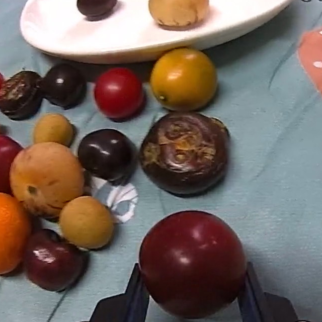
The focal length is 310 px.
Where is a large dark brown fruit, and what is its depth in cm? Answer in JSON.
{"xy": [185, 152], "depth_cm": 14.8}
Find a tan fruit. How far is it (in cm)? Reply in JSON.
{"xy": [178, 2], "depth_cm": 18.6}
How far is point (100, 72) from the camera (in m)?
0.20
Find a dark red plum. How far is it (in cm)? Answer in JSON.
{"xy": [192, 262], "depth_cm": 9.7}
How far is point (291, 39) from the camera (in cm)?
20.0
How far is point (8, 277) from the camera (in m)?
0.15
